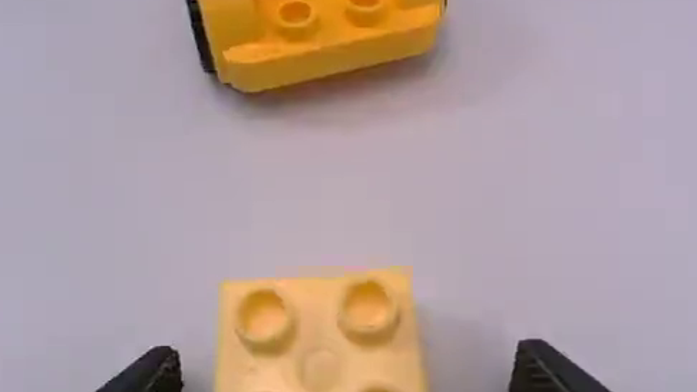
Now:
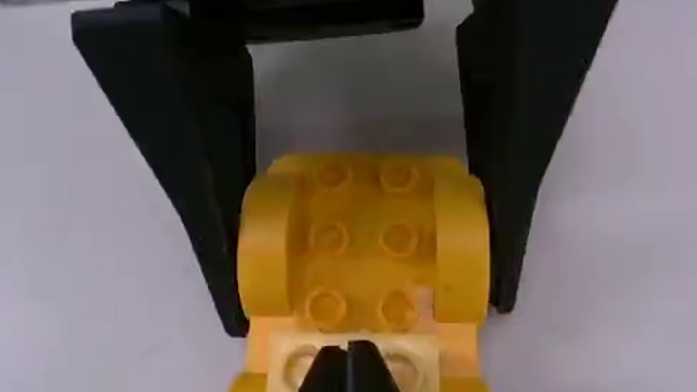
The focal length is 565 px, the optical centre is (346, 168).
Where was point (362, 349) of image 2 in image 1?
on the gripper
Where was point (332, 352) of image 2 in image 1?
on the gripper
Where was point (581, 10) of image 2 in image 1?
out of view
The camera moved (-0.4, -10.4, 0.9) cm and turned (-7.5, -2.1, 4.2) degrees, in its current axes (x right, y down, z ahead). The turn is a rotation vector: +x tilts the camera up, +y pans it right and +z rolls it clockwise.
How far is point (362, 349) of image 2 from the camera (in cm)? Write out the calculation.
In image 1: it moves with the camera, so can't triangulate
Estimated depth ≈ 8.7 cm
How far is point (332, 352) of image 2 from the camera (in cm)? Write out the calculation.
In image 1: it moves with the camera, so can't triangulate
Estimated depth ≈ 8.7 cm
